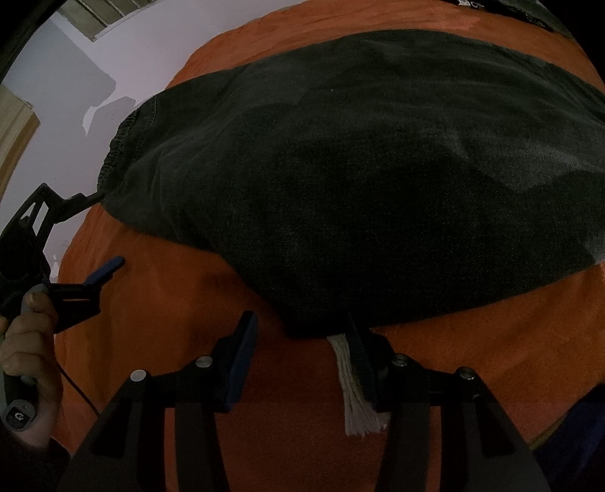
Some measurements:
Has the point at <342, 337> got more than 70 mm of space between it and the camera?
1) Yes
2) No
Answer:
1
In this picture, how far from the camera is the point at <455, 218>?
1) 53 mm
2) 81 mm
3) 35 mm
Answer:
2
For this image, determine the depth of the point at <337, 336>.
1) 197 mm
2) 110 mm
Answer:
2
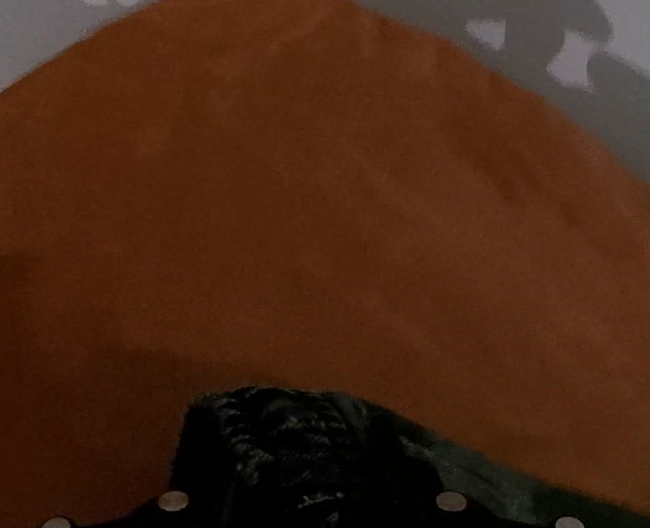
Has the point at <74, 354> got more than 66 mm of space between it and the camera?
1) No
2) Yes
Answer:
2
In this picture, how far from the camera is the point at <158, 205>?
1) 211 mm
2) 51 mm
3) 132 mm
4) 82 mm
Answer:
1
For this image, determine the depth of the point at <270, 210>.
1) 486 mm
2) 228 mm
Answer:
2
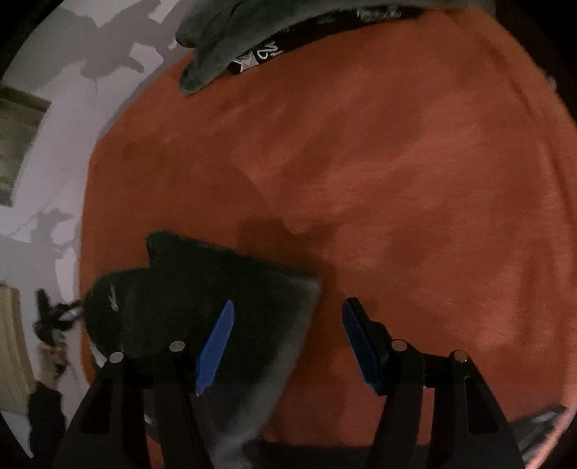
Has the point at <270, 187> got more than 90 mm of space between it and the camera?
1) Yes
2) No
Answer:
1
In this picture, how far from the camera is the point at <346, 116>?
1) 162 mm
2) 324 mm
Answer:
1
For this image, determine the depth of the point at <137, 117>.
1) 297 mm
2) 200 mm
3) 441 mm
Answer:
3
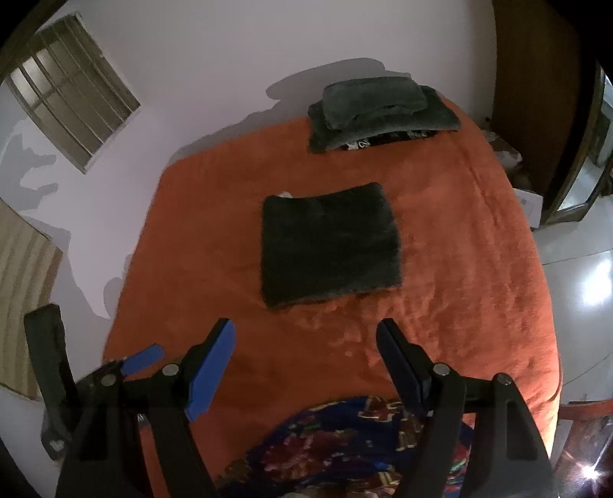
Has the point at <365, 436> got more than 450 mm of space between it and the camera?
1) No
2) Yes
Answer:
1
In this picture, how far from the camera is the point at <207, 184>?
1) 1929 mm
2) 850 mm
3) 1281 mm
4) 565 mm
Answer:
2
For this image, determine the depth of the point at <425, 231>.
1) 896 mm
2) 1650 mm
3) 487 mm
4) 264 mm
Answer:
3
